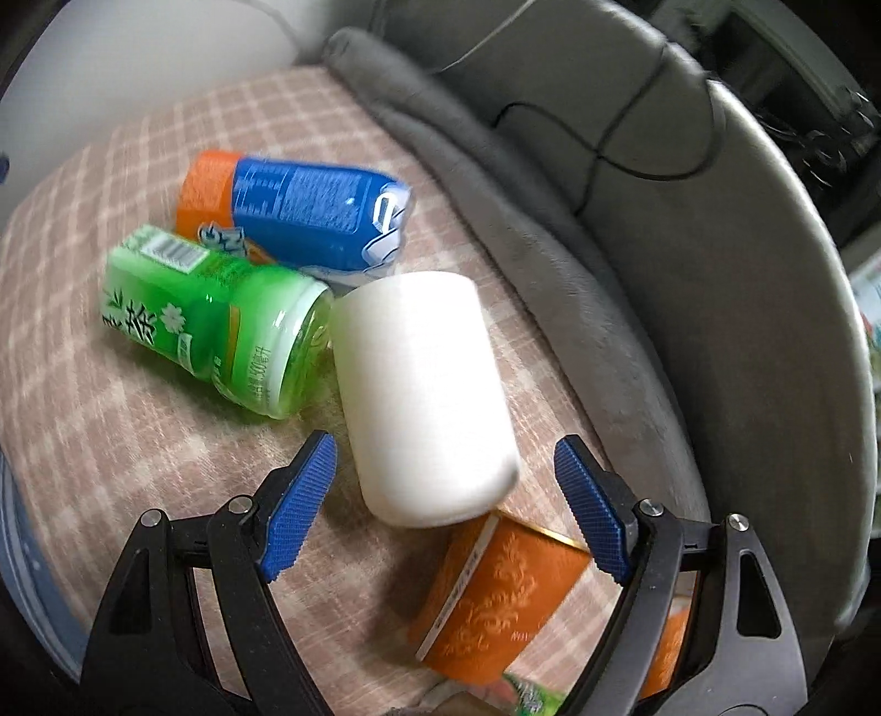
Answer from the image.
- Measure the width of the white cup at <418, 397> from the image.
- about 6.5 centimetres
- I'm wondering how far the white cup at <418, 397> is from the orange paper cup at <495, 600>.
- about 8.8 centimetres
